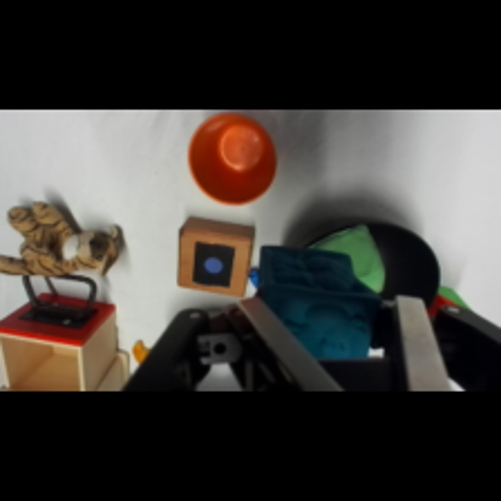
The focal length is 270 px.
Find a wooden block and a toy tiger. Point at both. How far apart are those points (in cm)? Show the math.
Wooden block: at (240, 238), depth ≈ 32.0 cm
Toy tiger: at (50, 247), depth ≈ 33.1 cm
Offset in the image plane ≈ 23.3 cm
Depth offset = 33.1 - 32.0 = 1.1 cm
Straight-line distance = sqrt(offset in the image plane^2 + depth offset^2) = sqrt(23.3^2 + 1.1^2) = 23.3 cm
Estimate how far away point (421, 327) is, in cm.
9.2
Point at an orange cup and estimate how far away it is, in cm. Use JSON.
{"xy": [231, 157], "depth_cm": 30.9}
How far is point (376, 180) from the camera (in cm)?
31.1
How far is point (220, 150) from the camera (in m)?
0.30
